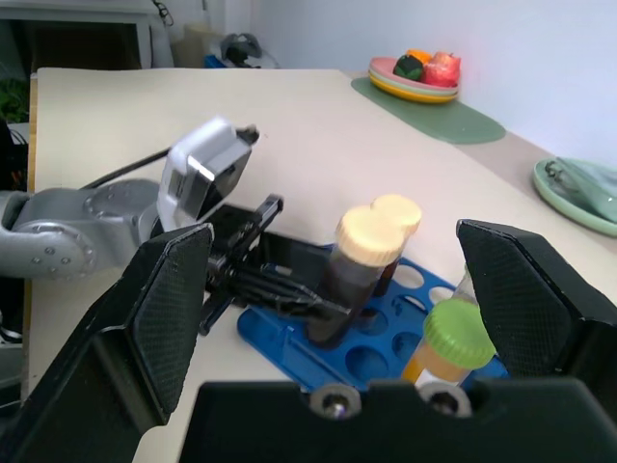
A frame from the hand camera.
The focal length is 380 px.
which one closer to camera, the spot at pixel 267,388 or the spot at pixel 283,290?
the spot at pixel 267,388
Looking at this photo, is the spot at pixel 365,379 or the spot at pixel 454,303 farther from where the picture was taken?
the spot at pixel 365,379
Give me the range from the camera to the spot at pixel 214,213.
approx. 25.2 cm
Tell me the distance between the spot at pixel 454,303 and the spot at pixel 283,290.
approx. 9.4 cm
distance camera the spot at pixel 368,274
approx. 20.9 cm
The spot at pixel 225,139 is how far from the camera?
approx. 18.5 cm
